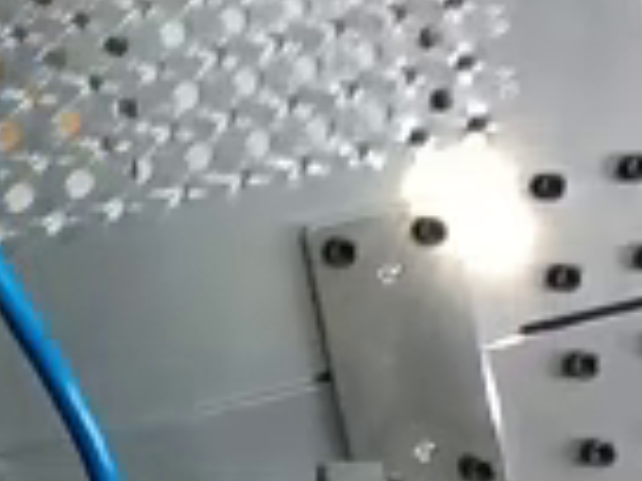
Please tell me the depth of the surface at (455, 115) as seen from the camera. 475 mm
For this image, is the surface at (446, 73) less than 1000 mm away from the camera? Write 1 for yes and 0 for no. 1
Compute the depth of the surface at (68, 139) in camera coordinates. 450 mm
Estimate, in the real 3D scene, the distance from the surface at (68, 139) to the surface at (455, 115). 126 mm
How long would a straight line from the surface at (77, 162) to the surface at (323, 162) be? 79 mm
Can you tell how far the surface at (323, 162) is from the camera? 466 mm
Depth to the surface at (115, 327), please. 453 mm
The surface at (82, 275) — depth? 451 mm
